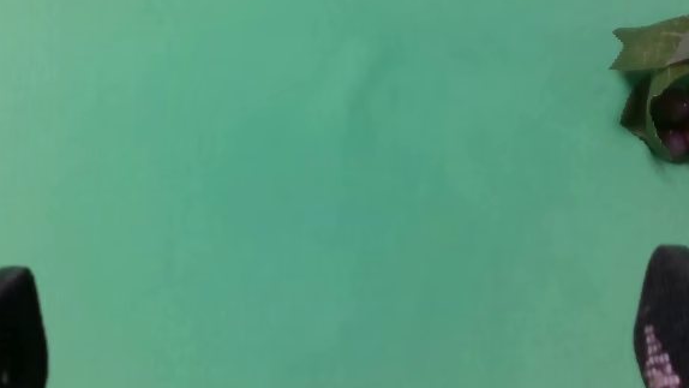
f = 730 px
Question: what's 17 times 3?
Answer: 51

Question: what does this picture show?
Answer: A mostly bare green surface seen from a gripper camera, with part of a green jagged-edged item holding dark purplish things at the upper right.

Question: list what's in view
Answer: A green surface, a green wrapper-like item with dark reddish-purple round things inside, and two dark gripper fingers.

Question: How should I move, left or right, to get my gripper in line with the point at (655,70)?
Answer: Right

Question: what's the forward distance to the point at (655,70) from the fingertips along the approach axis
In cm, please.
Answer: 26.1 centimeters

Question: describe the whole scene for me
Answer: The view is mostly a plain green surface with nothing on it in the middle. At the upper right, partly cut off, is a dark green item with zigzag edges and dark reddish-purple round things inside. Dark gripper fingertips show at the lower left and lower right edges.

